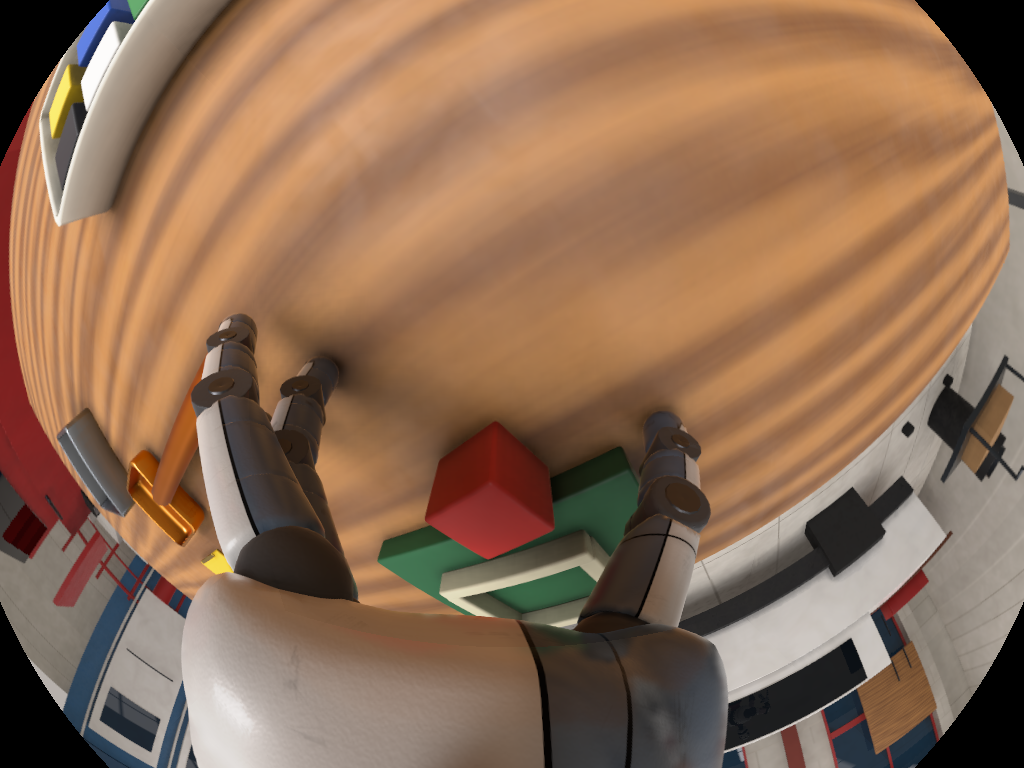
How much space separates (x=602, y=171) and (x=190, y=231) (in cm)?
18.4

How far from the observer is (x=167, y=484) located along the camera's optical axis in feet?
0.466

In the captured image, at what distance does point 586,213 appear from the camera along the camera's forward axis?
4.02 inches

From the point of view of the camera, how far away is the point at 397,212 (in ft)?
0.333

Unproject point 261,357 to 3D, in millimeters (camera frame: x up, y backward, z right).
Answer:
(13, -128, -119)

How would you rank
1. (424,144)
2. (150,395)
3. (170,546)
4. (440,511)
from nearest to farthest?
(424,144) → (440,511) → (150,395) → (170,546)

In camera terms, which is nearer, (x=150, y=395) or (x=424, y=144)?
(x=424, y=144)

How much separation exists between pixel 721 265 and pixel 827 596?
2808 mm

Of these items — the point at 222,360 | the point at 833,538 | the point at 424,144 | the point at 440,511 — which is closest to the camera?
the point at 222,360

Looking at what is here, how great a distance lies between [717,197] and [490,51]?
3.80 inches

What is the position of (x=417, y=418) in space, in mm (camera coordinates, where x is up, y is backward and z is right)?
(-15, -143, -42)

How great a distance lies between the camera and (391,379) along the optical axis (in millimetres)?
134

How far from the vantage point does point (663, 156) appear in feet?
0.295

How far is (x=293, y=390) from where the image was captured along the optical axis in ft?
0.330

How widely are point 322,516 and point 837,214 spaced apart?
22.8 cm

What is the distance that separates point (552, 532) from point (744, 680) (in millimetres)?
2647

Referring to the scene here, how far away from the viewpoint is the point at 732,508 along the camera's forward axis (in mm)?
180

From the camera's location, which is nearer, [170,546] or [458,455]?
[458,455]

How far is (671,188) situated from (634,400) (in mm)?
88

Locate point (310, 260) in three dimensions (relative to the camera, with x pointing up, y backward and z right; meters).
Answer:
(0.048, -0.108, -0.079)

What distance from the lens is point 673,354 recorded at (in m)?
0.127

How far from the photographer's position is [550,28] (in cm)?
6.7
